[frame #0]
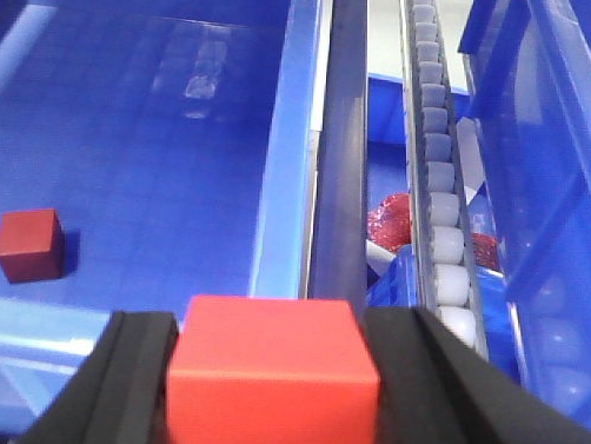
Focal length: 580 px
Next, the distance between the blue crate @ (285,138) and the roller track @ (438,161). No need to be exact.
roughly 29 centimetres

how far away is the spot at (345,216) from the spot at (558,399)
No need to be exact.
roughly 18 centimetres

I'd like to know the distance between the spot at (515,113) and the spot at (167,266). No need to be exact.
roughly 28 centimetres

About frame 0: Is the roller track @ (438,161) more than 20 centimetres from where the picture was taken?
yes

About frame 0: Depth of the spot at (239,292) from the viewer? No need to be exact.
roughly 41 centimetres

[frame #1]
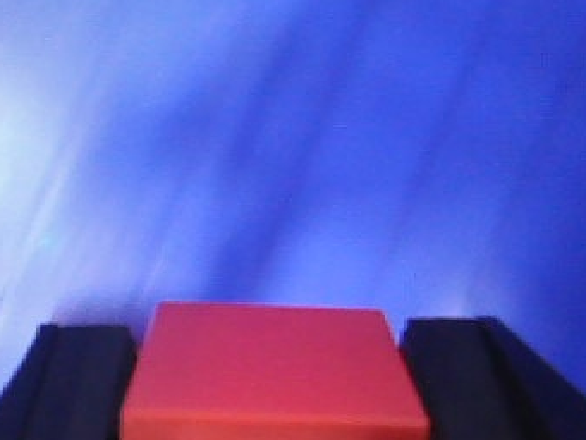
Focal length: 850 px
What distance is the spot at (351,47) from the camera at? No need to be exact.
roughly 25 centimetres

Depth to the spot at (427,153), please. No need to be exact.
roughly 26 centimetres

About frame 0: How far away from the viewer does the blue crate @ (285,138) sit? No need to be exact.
roughly 26 centimetres

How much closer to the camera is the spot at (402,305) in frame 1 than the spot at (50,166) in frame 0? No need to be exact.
20 centimetres

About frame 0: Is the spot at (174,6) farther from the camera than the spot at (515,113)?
yes

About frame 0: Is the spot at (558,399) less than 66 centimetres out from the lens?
yes

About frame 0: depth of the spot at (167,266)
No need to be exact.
roughly 42 centimetres

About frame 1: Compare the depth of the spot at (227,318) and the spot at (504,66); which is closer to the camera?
the spot at (227,318)

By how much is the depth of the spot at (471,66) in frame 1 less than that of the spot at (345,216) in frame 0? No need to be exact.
18 centimetres

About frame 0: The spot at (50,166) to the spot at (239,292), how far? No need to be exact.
roughly 20 centimetres

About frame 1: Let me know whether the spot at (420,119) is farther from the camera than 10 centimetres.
yes

